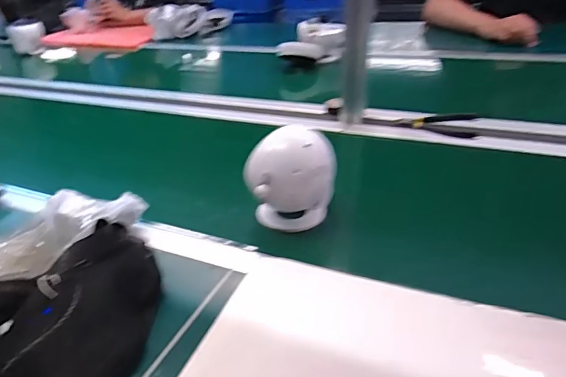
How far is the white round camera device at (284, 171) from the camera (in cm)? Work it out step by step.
Edge pixels: (290, 124), (289, 232)
True size ≈ 14.7 cm
Size in the image = sqrt((290 - 289)^2 + (232 - 124)^2) = 108 px
Focal length ≈ 450 px
Depth = focal length * true size / size in the image = 450 * 14.7 / 108 = 61.2 cm
